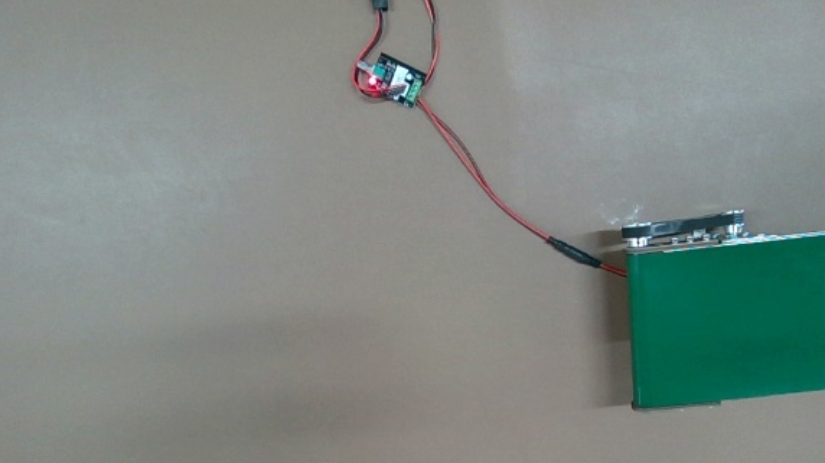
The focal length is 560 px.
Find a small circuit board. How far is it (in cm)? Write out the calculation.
Location: (400, 81)
Opposite edges: (373, 69), (419, 92)
Span in pixels = √((419 − 373)² + (92 − 69)²) = 51 px
Real span ≈ 5.0 cm
Distance from the camera = focal length × real span / span in pixels = 560 × 5.0 / 51 = 54.9 cm
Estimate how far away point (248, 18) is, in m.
0.54
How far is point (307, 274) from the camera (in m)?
0.59
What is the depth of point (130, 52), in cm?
54.6
